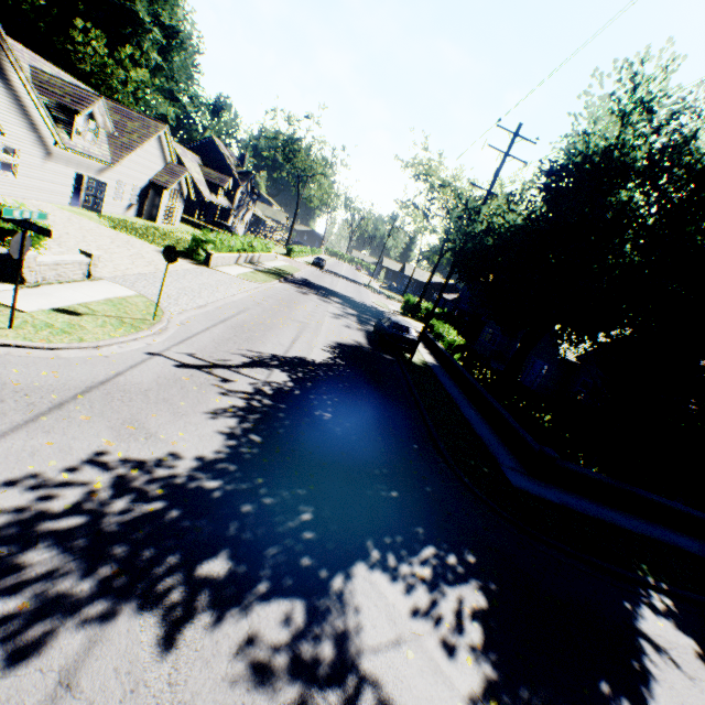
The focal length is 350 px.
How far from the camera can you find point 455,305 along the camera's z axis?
178 ft

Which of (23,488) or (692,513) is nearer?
(23,488)

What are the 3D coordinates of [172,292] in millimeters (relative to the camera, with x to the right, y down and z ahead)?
(-7225, -2408, 14141)

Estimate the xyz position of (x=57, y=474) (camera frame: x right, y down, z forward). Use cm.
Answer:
(-397, 164, 475)

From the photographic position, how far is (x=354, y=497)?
674 centimetres

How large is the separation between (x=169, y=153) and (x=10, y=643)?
36852 mm

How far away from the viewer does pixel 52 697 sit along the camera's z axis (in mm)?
2881

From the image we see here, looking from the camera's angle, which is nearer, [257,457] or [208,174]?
[257,457]

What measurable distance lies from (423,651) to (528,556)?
3.81 m

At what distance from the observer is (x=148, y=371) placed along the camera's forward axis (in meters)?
8.02

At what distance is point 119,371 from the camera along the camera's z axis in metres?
7.58

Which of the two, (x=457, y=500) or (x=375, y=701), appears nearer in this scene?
(x=375, y=701)

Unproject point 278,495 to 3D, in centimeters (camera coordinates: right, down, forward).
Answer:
(-127, 243, 601)

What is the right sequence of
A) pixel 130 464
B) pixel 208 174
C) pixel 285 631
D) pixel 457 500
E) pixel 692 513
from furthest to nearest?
pixel 208 174, pixel 692 513, pixel 457 500, pixel 130 464, pixel 285 631

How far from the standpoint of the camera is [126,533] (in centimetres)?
437

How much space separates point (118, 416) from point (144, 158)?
3020 cm

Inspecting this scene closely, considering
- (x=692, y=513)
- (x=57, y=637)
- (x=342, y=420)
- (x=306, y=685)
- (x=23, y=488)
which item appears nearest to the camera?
(x=57, y=637)

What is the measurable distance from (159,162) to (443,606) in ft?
120

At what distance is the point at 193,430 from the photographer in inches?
265

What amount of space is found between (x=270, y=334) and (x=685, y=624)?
45.3ft

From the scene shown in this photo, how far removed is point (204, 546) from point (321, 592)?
1.65m

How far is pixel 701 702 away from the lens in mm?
5457

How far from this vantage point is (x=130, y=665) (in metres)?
3.25
